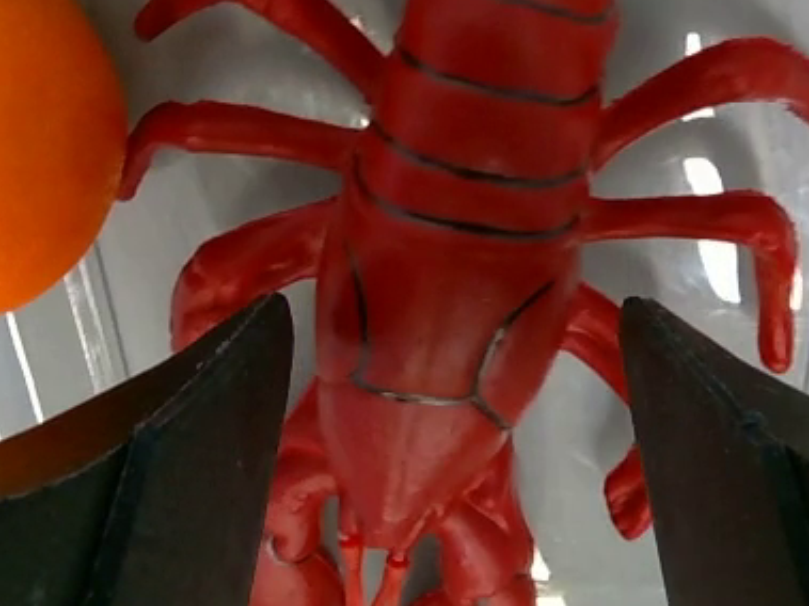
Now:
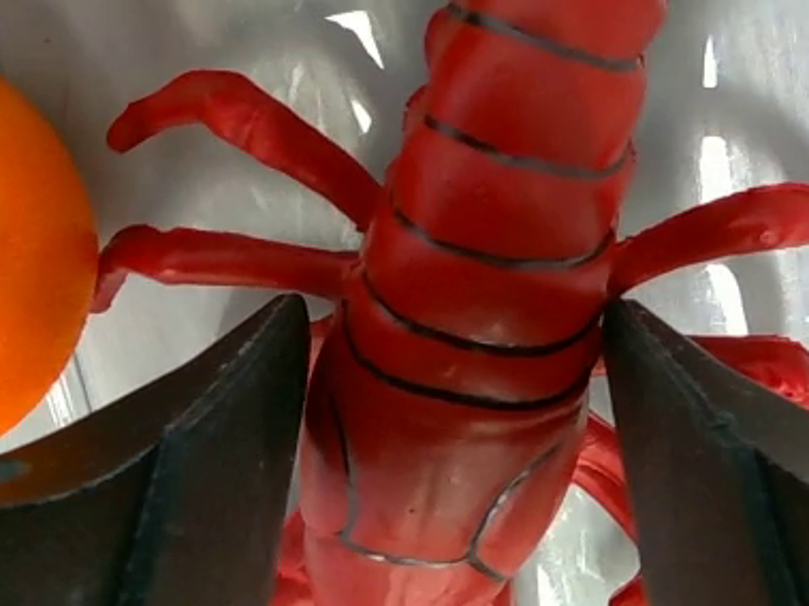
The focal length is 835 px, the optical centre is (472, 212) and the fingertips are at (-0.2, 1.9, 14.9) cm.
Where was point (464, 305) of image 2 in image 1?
[466, 137]
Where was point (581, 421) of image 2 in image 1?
[574, 277]
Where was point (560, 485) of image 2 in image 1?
[555, 328]
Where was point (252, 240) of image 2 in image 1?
[271, 113]
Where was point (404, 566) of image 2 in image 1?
[413, 403]
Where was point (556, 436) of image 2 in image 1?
[550, 271]
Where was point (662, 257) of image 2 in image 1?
[644, 116]
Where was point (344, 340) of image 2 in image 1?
[355, 186]
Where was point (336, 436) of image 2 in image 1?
[349, 279]
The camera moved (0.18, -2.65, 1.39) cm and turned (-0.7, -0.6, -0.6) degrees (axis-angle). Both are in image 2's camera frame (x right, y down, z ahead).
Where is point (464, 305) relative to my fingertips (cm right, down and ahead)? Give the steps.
Match in image 1: (466, 137)
Lens distortion: small
With the camera's turn undone = (466, 137) rotated by (0.7, 0.6, 0.6) degrees = (476, 127)
Shift in y = 127 − 305 = -178 px
Pixels from centre = 127 − 212 = -85 px
Depth = (focal length × move down − pixels from centre × move ahead) ÷ shift = (835 × (-2.65) − (-85) × 1.39) ÷ (-178) = (-2212.75 − (-118.15)) ÷ (-178) = -2094.6 ÷ (-178) = 11.8 cm
Right of the camera = (x − centre x) × depth ÷ focal length = (464 − 472) × 11.8 ÷ 835 = -0.1 cm
Down from the camera = (y − centre y) × depth ÷ focal length = (305 − 212) × 11.8 ÷ 835 = 1.3 cm
Offset = (right, down, depth) − fingertips = (-0.1, 1.3, 11.8) − (-0.2, 1.9, 14.9) = (0.1, -0.6, -3.1) cm
Between the fingers? no
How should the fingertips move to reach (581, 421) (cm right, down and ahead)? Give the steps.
Match in image 1: (574, 277)
Lens distortion: small
With the camera's turn undone = (574, 277) rotated by (0.7, 0.6, 0.6) degrees = (582, 268)
Shift in y = 268 − 421 = -153 px
Pixels from centre = 268 − 212 = 56 px
Depth = (focal length × move down − pixels from centre × move ahead) ÷ shift = (835 × (-2.65) − 56 × 1.39) ÷ (-153) = (-2212.75 − 77.84) ÷ (-153) = -2290.59 ÷ (-153) = 15.0 cm
Right of the camera = (x − centre x) × depth ÷ focal length = (581 − 472) × 15.0 ÷ 835 = 2.0 cm
Down from the camera = (y − centre y) × depth ÷ focal length = (421 − 212) × 15.0 ÷ 835 = 3.8 cm
Offset = (right, down, depth) − fingertips = (2.0, 3.8, 15.0) − (-0.2, 1.9, 14.9) = (2.2, 1.9, 0.1) cm
Between the fingers? maybe
